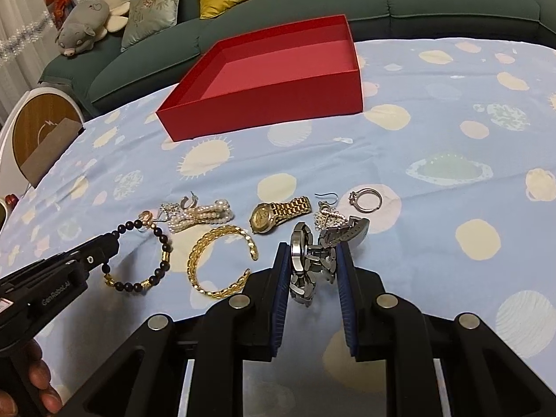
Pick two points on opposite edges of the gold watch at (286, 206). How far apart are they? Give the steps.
Real size ~ 4.8 cm
Opposite edges: (250, 224), (307, 197)
Apparent size = sqrt((307 - 250)**2 + (224 - 197)**2) = 63 px
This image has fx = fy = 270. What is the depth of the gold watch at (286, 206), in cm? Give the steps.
Depth = focal length * real size / apparent size = 270 * 4.8 / 63 = 20.6 cm
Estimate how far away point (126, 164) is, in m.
0.317
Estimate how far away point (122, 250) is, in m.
0.214
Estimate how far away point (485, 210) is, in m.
0.171
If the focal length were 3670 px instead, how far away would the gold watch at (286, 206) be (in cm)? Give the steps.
Depth = focal length * real size / apparent size = 3670 * 4.8 / 63 = 279.6 cm
